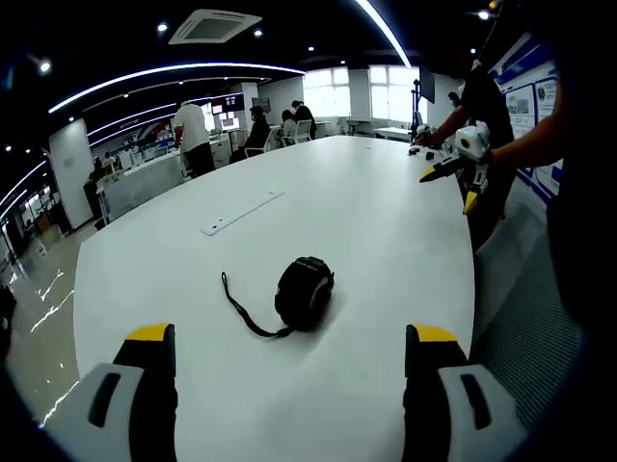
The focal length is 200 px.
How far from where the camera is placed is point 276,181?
77.4 centimetres

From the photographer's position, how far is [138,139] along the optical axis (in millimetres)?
4234

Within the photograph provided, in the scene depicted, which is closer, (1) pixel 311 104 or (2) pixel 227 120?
(2) pixel 227 120

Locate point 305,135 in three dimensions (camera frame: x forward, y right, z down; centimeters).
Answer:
(383.7, 12.7, -206.0)

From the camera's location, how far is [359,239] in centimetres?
41.9

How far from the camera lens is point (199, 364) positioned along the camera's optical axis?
0.208 meters

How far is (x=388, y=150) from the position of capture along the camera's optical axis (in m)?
1.278

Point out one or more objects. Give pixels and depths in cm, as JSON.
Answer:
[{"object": "white table", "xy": [386, 222], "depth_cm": 46.5}, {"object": "black tape measure", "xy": [306, 292], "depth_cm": 22.4}]

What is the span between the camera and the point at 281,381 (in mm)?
195

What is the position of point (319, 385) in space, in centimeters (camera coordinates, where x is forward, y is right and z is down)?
(18.7, 2.4, 17.5)

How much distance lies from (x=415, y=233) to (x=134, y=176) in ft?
3.883

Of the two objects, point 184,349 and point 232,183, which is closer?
point 184,349

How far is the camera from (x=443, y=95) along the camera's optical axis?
3.172 meters

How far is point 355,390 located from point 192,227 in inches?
21.35

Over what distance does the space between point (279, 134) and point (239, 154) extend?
4.747 feet

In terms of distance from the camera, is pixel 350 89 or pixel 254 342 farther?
pixel 350 89

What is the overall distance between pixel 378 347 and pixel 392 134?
10.883ft

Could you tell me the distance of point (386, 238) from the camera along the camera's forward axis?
413 mm
